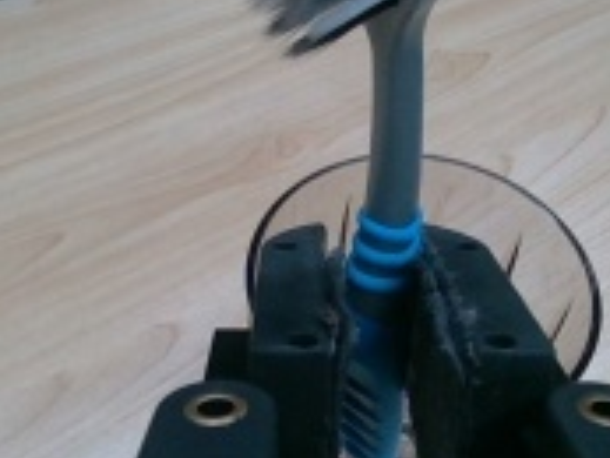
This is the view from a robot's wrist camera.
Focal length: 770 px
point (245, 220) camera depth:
312 millimetres.
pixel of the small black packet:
Not in view.
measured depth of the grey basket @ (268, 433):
Can't see any grey basket.
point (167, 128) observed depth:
346 millimetres.
